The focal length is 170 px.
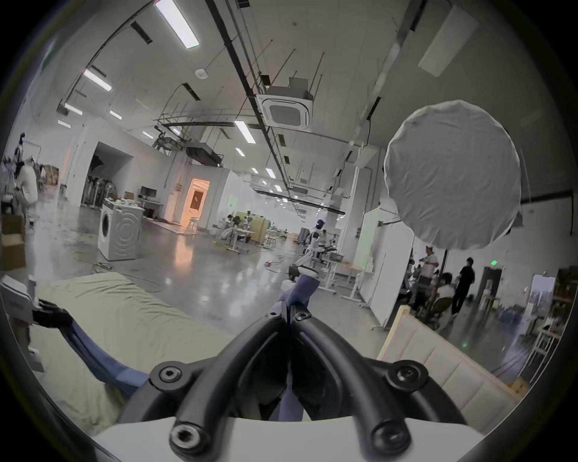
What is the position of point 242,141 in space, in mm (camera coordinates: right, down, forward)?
(-2099, -4046, 6845)

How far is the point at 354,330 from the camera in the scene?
6.614 ft

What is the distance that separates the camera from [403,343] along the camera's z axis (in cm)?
60.7

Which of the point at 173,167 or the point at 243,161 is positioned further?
the point at 243,161

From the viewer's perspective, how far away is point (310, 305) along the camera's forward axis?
2671 mm

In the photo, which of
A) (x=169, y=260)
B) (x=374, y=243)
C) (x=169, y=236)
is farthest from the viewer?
(x=169, y=236)

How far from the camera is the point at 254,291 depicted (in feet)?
8.847

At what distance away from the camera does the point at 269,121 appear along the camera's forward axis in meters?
3.106

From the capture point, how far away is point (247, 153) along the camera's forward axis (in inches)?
288.10

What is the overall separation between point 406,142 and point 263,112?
10.135ft

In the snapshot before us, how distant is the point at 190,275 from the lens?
246.4 centimetres

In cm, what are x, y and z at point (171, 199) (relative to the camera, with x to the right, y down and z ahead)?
(-511.0, -134.9, 619.7)

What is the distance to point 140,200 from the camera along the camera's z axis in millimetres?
5057

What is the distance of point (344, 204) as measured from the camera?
283.58 inches

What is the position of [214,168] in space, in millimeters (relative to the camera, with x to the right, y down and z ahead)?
(-3287, -2741, 6730)

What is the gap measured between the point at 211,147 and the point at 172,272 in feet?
19.975

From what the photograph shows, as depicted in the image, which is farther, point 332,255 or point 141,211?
point 332,255

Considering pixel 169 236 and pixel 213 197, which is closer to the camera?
pixel 169 236

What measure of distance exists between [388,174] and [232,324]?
1896mm

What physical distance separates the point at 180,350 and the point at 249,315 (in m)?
1.426

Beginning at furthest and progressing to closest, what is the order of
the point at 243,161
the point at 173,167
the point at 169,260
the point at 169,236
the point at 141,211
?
the point at 243,161, the point at 173,167, the point at 169,236, the point at 169,260, the point at 141,211

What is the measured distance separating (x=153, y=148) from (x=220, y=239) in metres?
5.020

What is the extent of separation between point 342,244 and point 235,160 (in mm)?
6045
